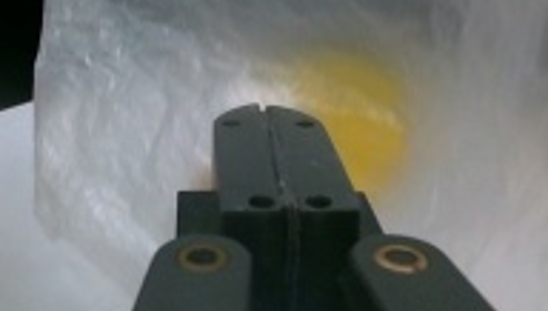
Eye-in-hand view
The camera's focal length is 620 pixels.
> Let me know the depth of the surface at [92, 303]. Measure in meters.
0.377
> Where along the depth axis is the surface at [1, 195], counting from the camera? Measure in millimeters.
478
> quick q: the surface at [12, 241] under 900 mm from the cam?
Yep
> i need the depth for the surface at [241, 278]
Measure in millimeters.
66
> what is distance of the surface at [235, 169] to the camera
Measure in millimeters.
90
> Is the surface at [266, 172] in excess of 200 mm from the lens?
Nope
